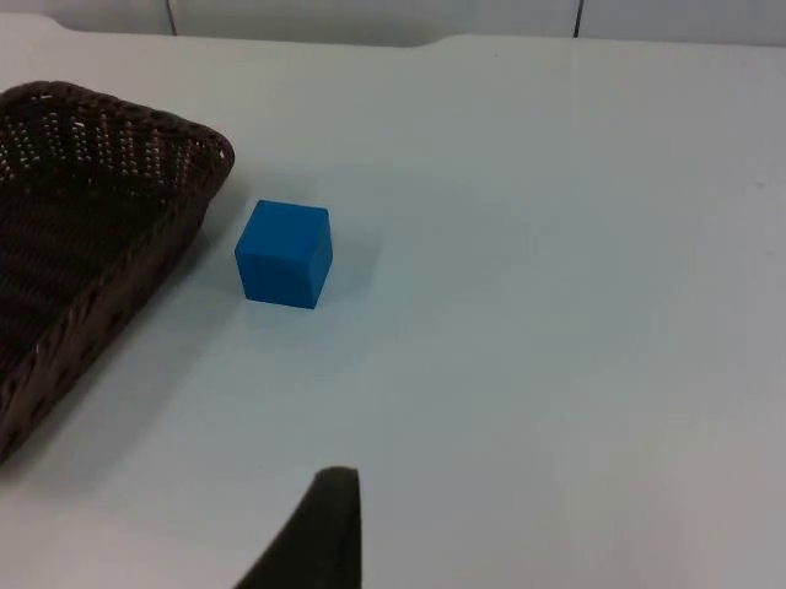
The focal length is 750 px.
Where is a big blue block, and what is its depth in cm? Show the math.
Pixel: (284, 254)
Endpoints: (276, 303), (291, 203)
Apparent span = sqrt((291 - 276)**2 + (303 - 203)**2) = 101 px
Actual span ~ 6.8 cm
Distance = focal length * actual span / apparent span = 750 * 6.8 / 101 = 50.5 cm
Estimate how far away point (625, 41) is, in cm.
72.2
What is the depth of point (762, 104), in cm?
65.1
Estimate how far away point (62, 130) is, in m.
0.582
